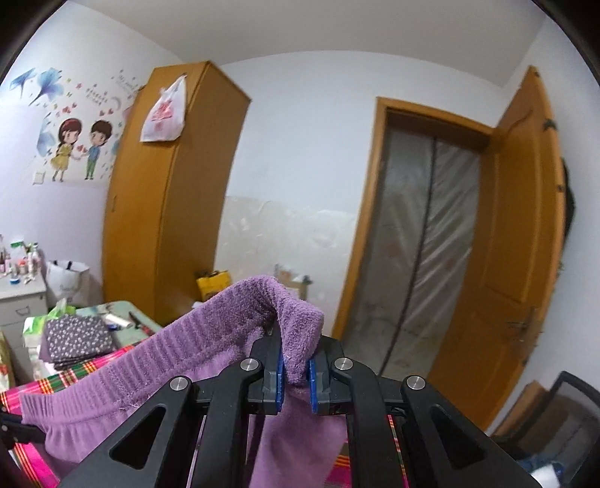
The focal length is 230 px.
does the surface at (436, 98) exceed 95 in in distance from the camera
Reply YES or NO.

NO

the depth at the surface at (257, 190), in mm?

Approx. 1526 mm

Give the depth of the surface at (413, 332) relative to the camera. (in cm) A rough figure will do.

Approx. 153 cm

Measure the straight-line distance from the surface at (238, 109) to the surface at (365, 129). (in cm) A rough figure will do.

Approx. 92 cm

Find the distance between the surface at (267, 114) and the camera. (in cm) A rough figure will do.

Approx. 147 cm

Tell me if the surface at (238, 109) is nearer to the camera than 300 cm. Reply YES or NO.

YES

